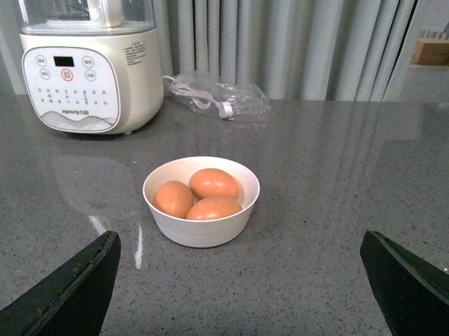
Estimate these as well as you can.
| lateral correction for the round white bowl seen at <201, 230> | left |
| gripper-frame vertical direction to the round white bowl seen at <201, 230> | down |
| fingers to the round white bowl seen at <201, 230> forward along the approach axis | 126 mm |
